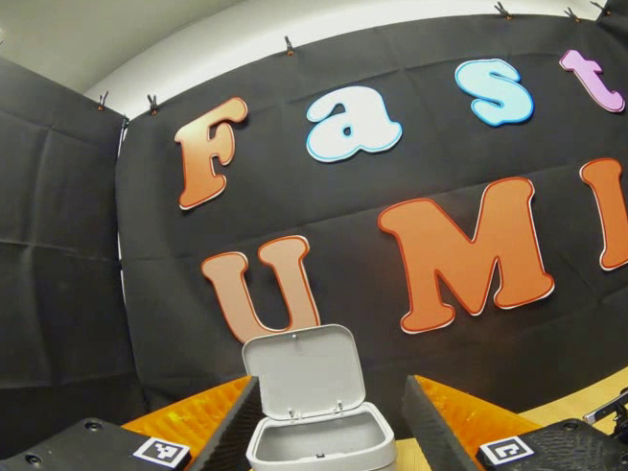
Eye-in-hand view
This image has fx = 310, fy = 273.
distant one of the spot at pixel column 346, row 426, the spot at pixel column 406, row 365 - the spot at pixel column 406, row 365
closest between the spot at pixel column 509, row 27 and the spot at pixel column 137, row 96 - the spot at pixel column 509, row 27
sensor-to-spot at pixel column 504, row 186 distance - 61.4 cm
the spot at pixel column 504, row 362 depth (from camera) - 59.5 cm
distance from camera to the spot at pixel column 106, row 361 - 68.6 cm
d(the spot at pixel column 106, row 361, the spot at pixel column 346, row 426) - 70.1 cm
